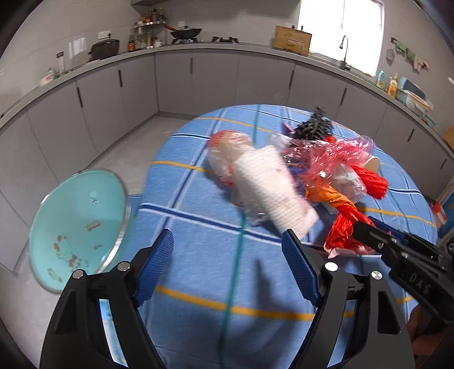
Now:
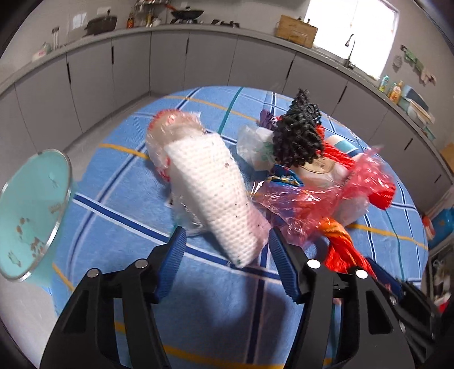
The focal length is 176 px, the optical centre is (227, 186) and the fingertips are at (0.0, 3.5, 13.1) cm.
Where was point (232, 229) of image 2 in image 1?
[284, 217]
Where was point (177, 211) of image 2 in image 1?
[246, 207]
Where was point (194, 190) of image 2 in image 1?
[256, 191]
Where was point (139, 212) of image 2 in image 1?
[212, 212]
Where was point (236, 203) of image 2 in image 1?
[287, 198]
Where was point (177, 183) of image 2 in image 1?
[243, 187]
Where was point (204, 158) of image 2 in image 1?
[262, 167]
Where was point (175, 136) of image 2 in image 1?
[237, 151]
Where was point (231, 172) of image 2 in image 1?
[282, 175]
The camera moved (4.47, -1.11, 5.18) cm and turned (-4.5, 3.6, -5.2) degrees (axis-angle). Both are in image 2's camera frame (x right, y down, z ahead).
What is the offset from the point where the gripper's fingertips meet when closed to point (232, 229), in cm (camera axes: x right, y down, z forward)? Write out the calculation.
Match in image 1: (284, 217)
Lens distortion: too large to triangulate
Depth by eye ~ 12.1 cm
Right of the camera = (x - centre x) * depth / focal length = (232 - 227) * 12.1 / 176 = 0.3 cm
Down from the camera = (y - centre y) * depth / focal length = (229 - 186) * 12.1 / 176 = 3.0 cm
Offset = (right, down, depth) - fingertips = (0.3, 3.0, 12.1) - (0.0, 3.5, 13.1) = (0.3, -0.5, -1.0) cm
Between the fingers? yes
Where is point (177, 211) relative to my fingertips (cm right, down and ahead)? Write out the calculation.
Match in image 1: (246, 207)
Lens distortion: small
Without the rotation = (246, 207) rotated by (4.5, -3.6, 5.2) degrees = (233, 194)
Shift in x = 233 - 177 = 56 px
Pixels from centre = 233 - 227 = 6 px
Depth = (focal length * move right - pixels from centre * move ahead) / shift = (176 * 4.47 - 6 * 5.18) / 56 = (786.72 - 31.08) / 56 = 755.64 / 56 = 13.5 cm
Right of the camera ~ -4.0 cm
Down from the camera ~ 1.9 cm
Offset = (right, down, depth) - fingertips = (-4.0, 1.9, 13.5) - (0.0, 3.5, 13.1) = (-4.0, -1.6, 0.4) cm
Between the fingers? maybe
